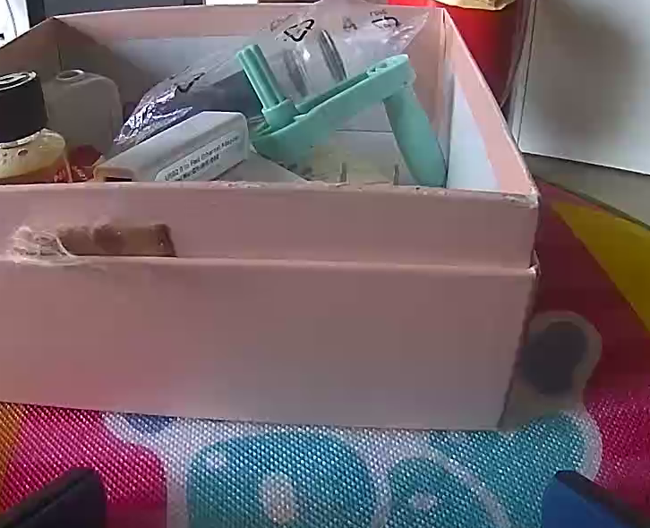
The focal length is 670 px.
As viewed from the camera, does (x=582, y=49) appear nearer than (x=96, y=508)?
No

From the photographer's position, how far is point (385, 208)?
0.135 metres

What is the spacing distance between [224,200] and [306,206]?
0.67 inches

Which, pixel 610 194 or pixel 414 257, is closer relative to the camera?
pixel 414 257

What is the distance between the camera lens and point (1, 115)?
0.556 ft

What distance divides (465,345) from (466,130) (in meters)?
0.096

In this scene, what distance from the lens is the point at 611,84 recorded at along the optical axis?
1.437 meters

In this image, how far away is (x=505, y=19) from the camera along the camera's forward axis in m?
1.049

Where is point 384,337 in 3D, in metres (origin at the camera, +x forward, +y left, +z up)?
(0.150, -0.013, -0.017)

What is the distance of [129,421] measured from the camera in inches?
6.75

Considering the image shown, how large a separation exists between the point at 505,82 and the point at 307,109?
1.009 m

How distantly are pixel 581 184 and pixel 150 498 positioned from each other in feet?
4.905

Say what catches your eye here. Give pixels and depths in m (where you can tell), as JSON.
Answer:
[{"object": "black cap", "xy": [13, 130], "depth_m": 0.172}, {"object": "white adapter", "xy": [172, 159], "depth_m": 0.212}, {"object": "clear bag", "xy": [315, 43]}]

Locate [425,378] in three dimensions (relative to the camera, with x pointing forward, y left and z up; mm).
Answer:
(156, -24, -27)

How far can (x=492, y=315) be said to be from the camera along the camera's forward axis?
14.5 cm

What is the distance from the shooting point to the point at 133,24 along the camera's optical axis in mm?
302

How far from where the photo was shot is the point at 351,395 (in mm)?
161

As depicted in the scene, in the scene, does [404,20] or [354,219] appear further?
[404,20]
